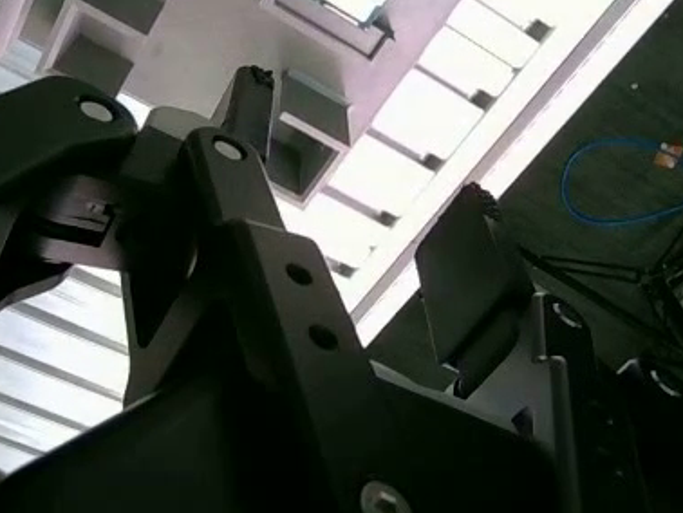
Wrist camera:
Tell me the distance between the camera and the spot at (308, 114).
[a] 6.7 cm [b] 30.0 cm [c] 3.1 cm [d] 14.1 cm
b
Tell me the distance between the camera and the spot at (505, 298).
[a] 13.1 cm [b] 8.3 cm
a
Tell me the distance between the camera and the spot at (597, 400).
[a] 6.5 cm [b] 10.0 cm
b
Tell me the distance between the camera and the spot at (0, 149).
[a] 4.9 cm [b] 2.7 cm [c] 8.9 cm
c
